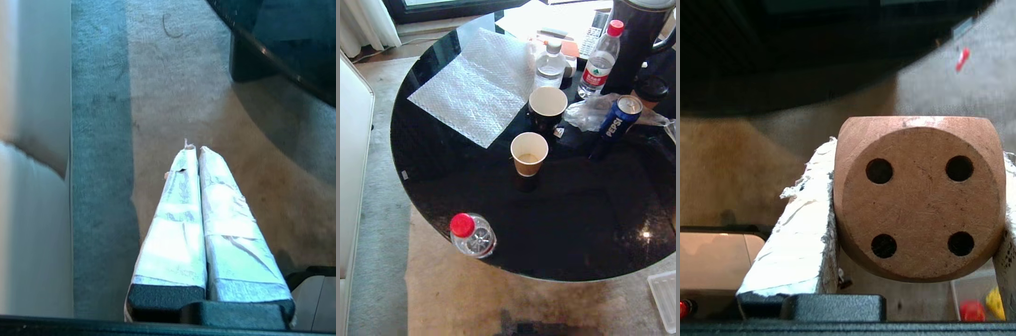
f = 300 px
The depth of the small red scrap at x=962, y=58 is 77.2 centimetres.
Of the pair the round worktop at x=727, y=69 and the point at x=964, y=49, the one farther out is the point at x=964, y=49.
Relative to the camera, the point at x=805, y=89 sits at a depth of 34.7 centimetres.
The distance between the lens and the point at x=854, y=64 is 34.5 centimetres.
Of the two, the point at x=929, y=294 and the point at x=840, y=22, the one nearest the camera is the point at x=840, y=22.
